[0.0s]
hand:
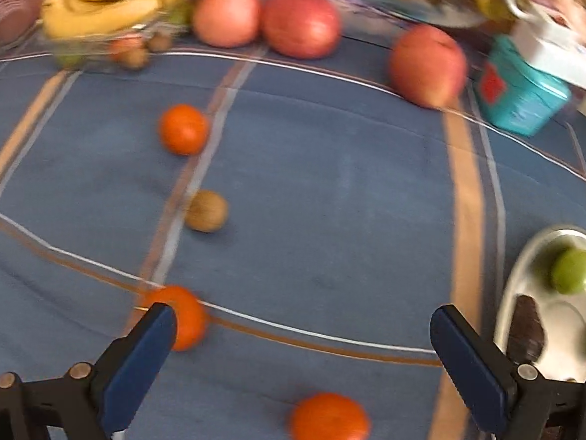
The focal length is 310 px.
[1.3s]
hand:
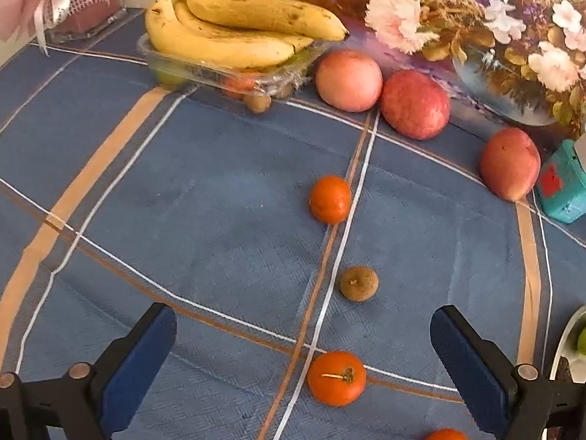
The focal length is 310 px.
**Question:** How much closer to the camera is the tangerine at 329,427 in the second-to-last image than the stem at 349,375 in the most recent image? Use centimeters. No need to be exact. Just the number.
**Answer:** 4

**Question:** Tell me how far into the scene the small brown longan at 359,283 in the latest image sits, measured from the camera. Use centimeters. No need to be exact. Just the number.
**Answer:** 20

